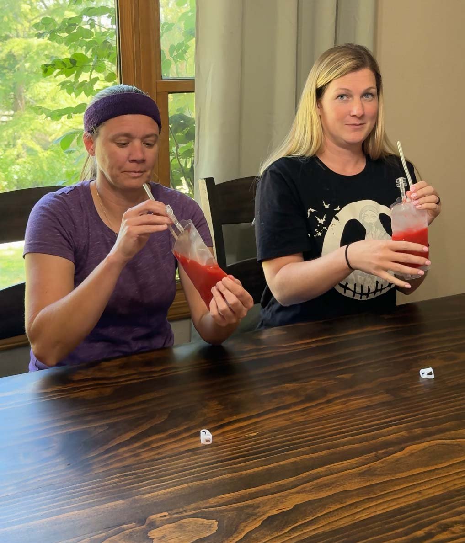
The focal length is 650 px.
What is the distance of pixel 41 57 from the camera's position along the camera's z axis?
2.08 m

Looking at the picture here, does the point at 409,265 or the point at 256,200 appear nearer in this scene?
the point at 409,265

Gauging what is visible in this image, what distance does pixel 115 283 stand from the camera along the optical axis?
1.29 meters

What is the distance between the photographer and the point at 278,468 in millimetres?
817

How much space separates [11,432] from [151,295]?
1.85 ft

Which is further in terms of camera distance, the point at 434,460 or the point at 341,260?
the point at 341,260

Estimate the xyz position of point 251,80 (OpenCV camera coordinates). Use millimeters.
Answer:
(62, -634, 2141)

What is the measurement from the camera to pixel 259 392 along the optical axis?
103cm

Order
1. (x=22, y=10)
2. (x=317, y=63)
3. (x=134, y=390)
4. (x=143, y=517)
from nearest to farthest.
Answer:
(x=143, y=517) → (x=134, y=390) → (x=317, y=63) → (x=22, y=10)

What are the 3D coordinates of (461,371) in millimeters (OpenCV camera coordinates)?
(394, 172, 1114)

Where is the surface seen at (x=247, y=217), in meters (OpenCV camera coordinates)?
(0.04, -0.16, 1.92)

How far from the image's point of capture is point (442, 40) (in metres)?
2.64

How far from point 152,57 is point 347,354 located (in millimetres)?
1376

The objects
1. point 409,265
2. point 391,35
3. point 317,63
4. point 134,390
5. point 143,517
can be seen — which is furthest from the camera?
point 391,35

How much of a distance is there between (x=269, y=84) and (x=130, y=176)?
98 centimetres

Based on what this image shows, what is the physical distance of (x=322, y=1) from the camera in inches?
85.4

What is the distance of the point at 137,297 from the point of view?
1408 mm

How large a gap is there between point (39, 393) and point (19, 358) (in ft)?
3.96

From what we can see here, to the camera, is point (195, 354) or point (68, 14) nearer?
point (195, 354)

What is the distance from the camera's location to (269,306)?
1.71m

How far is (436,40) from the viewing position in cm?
263

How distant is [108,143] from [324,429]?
766mm

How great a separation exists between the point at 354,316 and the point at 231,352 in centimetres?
33
